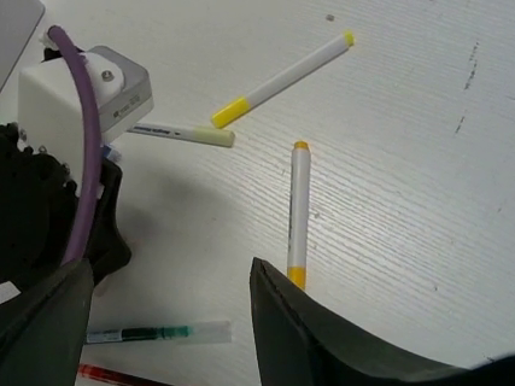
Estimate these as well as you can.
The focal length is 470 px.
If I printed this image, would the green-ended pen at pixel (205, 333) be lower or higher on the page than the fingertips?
lower

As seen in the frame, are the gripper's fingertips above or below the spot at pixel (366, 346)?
above

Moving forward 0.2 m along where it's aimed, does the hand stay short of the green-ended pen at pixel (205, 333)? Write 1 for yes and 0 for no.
0

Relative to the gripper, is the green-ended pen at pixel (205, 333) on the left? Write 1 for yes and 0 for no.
0

